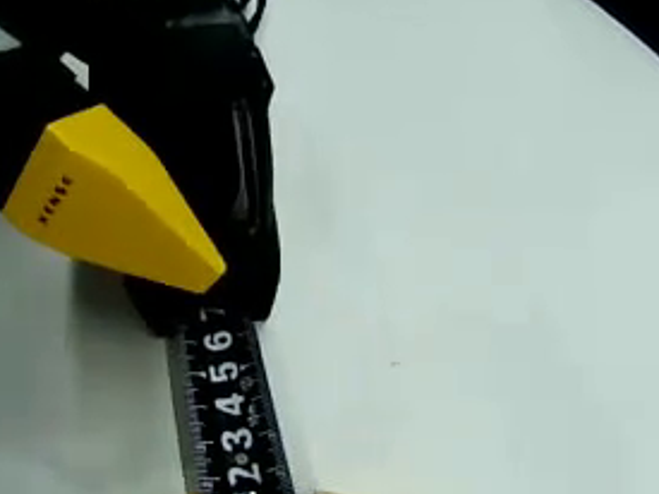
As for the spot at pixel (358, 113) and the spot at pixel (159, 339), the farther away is the spot at pixel (358, 113).
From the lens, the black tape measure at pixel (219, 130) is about 4.5 inches away.
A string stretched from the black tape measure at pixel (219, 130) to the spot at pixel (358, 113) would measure 5.0 inches.
